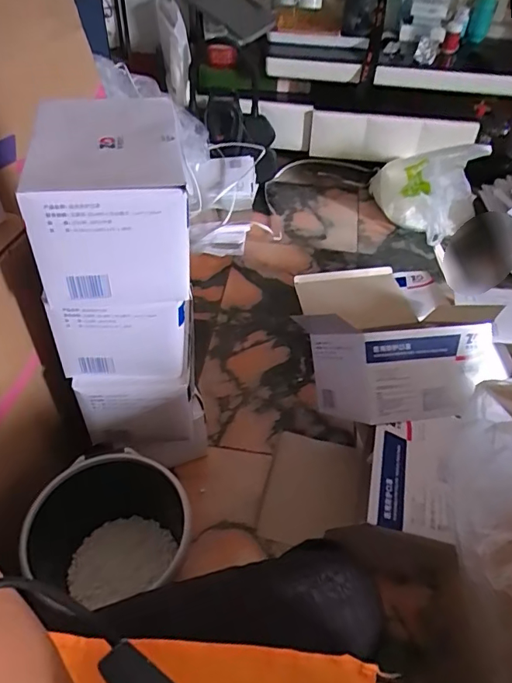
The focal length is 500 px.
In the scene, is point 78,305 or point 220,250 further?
point 220,250

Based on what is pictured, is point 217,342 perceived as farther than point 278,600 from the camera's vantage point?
Yes

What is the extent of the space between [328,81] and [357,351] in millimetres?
1275

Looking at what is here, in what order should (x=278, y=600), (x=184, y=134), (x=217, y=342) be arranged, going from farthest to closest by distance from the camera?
(x=184, y=134), (x=217, y=342), (x=278, y=600)

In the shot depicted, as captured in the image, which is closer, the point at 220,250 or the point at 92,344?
the point at 92,344

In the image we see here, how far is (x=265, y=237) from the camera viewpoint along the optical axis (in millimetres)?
1649

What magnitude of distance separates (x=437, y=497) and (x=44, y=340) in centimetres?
72.7

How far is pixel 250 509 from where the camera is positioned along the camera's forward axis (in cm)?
101.6

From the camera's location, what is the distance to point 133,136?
681 mm

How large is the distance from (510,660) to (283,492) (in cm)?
59.5

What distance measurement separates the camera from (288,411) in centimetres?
118.2

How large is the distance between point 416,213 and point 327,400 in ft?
2.881

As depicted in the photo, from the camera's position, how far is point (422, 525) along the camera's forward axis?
2.727ft

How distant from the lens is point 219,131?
5.868 feet

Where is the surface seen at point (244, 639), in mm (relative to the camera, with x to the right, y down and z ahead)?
(-9, 244, 406)

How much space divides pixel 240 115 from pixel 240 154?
6.99 inches

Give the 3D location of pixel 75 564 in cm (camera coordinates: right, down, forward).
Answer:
(-31.4, 38.8, 86.2)

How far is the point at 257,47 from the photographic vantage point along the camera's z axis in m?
1.788

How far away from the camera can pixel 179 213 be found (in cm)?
60.9

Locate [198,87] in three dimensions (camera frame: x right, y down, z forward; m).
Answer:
(-0.225, -0.989, 1.930)

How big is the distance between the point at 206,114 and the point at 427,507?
1472 mm

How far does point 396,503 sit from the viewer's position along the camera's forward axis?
0.843 m

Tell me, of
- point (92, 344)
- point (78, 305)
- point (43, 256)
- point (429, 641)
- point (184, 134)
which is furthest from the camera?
point (184, 134)
